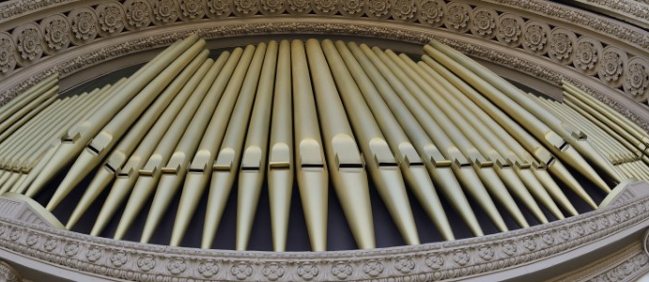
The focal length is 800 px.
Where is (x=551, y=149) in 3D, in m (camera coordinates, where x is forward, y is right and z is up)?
(5.24, 1.48, -0.06)

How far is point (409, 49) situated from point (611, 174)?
279cm

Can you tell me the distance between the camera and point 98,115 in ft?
17.1

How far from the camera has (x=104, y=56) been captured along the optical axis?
6593 mm

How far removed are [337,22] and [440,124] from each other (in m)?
2.42

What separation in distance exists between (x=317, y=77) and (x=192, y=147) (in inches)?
59.3

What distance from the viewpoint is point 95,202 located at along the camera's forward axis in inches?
180

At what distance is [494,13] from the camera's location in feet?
23.3

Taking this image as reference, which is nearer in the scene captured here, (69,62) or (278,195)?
(278,195)

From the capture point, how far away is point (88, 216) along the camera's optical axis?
4.46 meters

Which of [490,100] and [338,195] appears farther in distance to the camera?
[490,100]

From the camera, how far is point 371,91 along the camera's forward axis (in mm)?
5850

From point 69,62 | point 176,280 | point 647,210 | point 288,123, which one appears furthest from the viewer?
point 69,62

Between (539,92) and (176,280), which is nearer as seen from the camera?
(176,280)

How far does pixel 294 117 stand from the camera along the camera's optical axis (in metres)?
5.45

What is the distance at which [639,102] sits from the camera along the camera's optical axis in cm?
599

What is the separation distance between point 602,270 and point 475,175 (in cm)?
91

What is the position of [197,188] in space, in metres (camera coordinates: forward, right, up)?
(4.43, -0.71, -0.26)

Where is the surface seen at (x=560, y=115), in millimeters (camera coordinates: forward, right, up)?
(5867, 1715, 188)

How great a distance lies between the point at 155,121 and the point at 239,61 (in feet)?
4.72

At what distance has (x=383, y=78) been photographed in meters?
6.24

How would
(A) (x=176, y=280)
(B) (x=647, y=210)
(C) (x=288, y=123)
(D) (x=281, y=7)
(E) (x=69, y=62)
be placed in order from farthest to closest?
(D) (x=281, y=7)
(E) (x=69, y=62)
(C) (x=288, y=123)
(B) (x=647, y=210)
(A) (x=176, y=280)

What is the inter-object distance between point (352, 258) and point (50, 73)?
3376 mm
